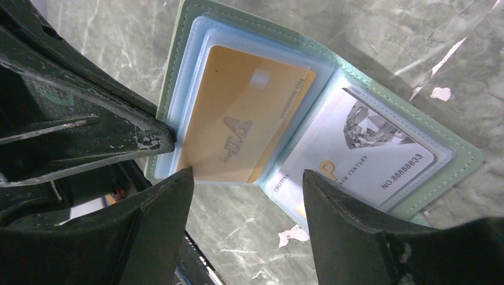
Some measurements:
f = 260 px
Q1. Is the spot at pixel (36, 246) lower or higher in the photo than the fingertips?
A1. lower

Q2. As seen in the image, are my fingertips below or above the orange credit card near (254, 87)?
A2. below

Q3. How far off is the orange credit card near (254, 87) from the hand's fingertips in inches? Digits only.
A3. 2

